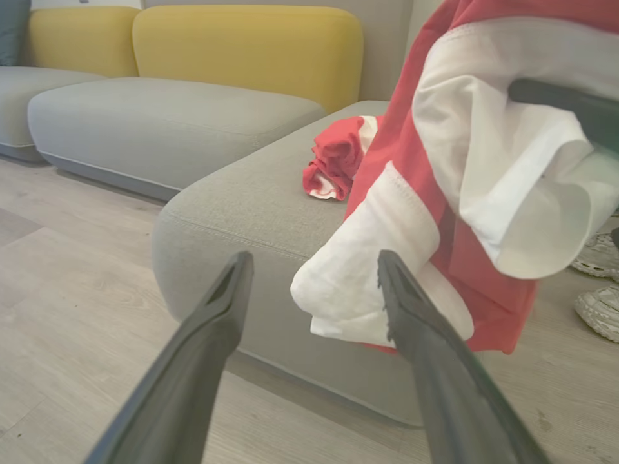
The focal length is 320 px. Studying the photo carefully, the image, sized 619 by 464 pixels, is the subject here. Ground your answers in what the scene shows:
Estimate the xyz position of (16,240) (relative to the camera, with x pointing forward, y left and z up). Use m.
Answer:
(1.043, 0.962, -0.027)

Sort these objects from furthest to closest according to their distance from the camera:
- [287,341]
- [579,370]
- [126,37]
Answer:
[126,37] → [579,370] → [287,341]

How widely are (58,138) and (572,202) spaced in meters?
1.706

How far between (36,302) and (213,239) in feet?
2.149

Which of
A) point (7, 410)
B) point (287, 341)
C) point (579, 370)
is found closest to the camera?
point (287, 341)

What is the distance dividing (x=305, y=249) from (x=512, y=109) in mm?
327

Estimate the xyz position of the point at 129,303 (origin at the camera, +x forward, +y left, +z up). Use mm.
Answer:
(833, 464, -184)

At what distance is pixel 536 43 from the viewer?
0.478 feet

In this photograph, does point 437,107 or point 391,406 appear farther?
point 391,406

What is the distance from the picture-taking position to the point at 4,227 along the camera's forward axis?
1.103 meters

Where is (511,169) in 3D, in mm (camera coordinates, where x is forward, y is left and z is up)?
(141, -94, 29)

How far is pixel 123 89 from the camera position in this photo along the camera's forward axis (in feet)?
4.365

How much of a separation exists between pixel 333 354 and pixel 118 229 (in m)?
0.967

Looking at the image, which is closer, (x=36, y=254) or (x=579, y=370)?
(x=579, y=370)

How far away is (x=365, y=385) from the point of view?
1.571ft

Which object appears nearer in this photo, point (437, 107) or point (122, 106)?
point (437, 107)

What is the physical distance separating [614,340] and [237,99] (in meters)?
1.416

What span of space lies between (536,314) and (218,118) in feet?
3.634

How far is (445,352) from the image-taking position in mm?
71

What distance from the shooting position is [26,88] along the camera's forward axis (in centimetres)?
139.7

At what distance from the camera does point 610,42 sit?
137 millimetres

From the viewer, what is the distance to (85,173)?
1.353 m

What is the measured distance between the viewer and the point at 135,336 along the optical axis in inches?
29.45
